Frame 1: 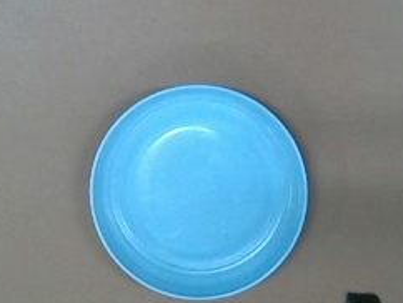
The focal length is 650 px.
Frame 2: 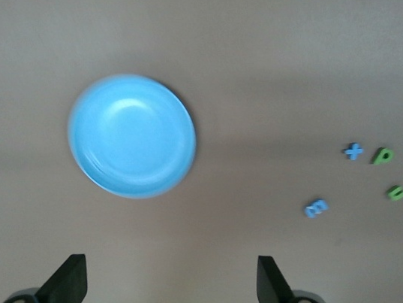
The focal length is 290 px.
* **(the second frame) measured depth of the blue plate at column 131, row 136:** 19.2 inches
